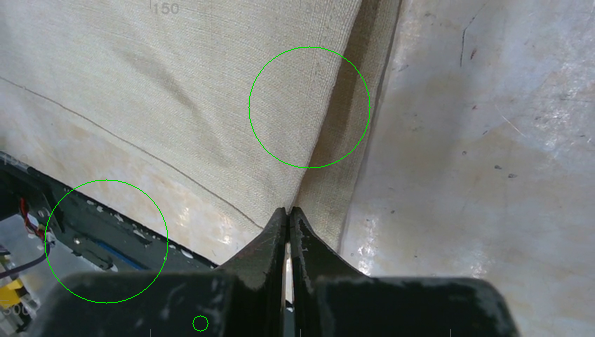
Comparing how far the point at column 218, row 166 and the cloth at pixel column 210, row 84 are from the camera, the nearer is the cloth at pixel column 210, row 84.
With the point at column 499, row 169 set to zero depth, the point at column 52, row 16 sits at 10.0 cm.
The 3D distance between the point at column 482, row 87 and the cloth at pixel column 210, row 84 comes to 12.9 cm.
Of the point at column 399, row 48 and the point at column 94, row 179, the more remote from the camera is the point at column 94, row 179.
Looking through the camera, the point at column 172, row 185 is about 23.0 cm away.
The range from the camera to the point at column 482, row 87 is 10.5 cm.
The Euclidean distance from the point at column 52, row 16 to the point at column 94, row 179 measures 14.4 cm.
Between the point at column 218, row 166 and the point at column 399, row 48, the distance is 12.6 cm.
